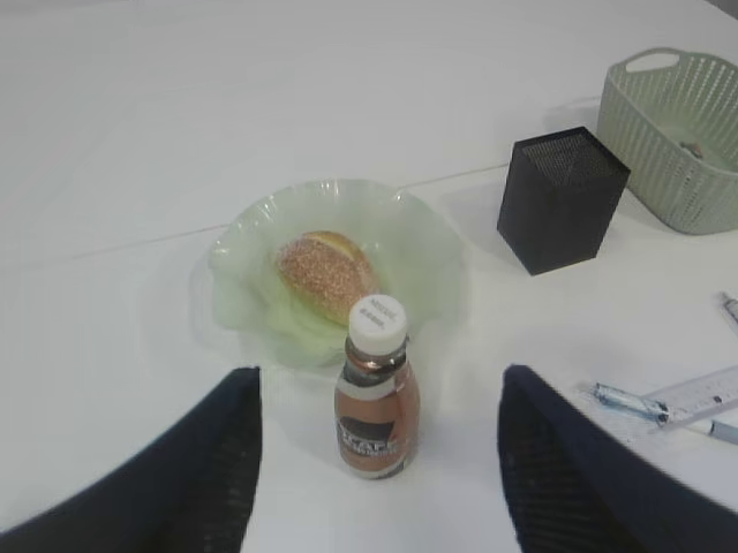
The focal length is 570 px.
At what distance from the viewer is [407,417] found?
0.355 metres

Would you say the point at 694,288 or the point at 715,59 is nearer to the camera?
the point at 694,288

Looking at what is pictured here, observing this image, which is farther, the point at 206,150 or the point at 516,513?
the point at 206,150

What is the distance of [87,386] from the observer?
0.467m

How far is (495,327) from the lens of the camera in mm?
499

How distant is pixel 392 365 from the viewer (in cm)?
32.0

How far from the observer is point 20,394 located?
1.520ft

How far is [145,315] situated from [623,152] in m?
0.504

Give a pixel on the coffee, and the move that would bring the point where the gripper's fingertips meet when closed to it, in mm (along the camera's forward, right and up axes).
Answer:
(377, 393), offset (211, 2, -48)

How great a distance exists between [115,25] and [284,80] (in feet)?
1.058

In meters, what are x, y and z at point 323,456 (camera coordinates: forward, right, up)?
(0.422, -0.034, -0.147)

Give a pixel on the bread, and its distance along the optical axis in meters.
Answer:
(325, 278), 0.464 meters

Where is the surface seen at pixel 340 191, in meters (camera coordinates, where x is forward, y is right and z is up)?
(0.553, -0.028, 0.065)

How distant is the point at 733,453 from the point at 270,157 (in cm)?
52.8

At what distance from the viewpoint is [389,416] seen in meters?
0.344

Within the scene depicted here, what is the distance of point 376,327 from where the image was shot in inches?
11.90

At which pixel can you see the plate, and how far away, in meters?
[429, 247], 0.516 meters

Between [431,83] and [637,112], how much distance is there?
0.957 feet

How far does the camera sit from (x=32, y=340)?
499mm

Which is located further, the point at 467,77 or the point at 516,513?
the point at 467,77
